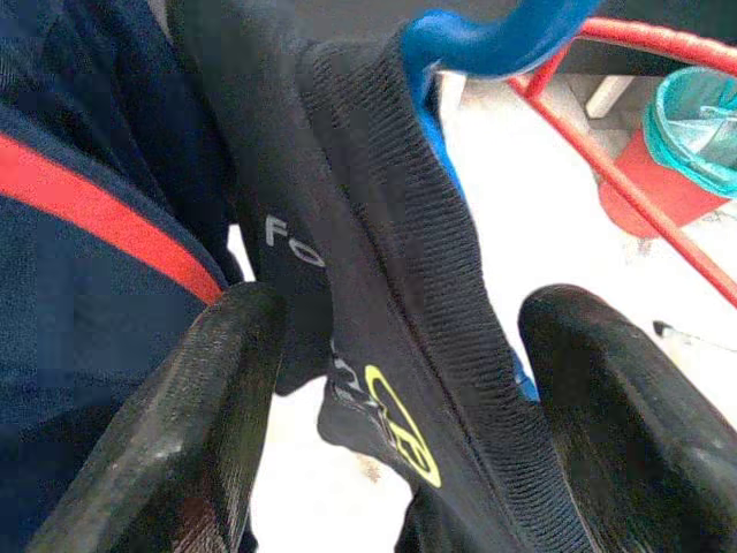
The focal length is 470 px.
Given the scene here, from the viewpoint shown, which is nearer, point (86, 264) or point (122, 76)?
point (86, 264)

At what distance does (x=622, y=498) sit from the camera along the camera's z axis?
0.207 ft

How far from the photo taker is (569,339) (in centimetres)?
8.0

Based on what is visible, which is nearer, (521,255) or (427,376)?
(427,376)

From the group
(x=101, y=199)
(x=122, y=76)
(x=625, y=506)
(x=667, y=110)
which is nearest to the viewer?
(x=625, y=506)

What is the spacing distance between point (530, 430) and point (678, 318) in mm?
991

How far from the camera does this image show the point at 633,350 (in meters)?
0.069

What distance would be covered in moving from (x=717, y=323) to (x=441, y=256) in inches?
41.46

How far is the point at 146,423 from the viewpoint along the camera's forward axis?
0.188ft

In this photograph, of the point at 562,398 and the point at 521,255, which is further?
the point at 521,255

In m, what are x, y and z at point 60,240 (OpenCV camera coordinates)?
(-0.080, -0.010, 0.119)

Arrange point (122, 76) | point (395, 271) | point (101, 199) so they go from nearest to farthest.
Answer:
point (395, 271), point (101, 199), point (122, 76)

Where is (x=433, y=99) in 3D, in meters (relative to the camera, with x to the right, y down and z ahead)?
(0.010, -0.030, 0.078)

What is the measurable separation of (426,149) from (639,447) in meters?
0.053

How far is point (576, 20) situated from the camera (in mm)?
59

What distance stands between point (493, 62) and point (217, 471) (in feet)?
0.221

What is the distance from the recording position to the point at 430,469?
122mm

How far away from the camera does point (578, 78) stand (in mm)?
1090

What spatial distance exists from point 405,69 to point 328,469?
776mm

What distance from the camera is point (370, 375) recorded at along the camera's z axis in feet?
0.454

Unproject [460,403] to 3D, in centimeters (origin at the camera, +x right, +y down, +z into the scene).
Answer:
(1.7, 2.4, 8.9)

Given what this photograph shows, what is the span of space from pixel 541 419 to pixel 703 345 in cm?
99.9

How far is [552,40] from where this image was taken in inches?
2.37
